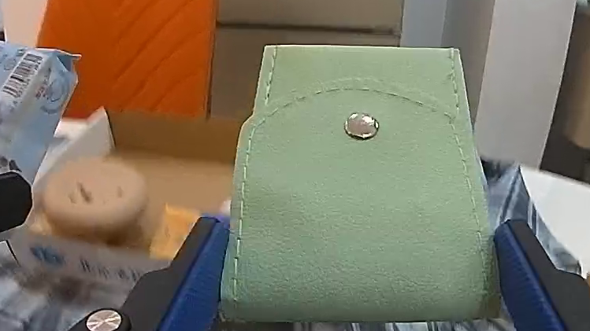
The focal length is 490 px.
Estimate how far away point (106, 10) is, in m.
0.671
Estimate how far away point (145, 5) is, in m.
0.659
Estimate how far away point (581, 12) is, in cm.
127.9
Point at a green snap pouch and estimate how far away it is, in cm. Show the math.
Position in the image: (360, 215)
Edges: (234, 182), (484, 185)
Apparent size = sqrt((484 - 234)^2 + (185 - 182)^2) = 250 px
Physical size ≈ 6.8 cm
Depth = focal length * physical size / apparent size = 490 * 6.8 / 250 = 13.3 cm
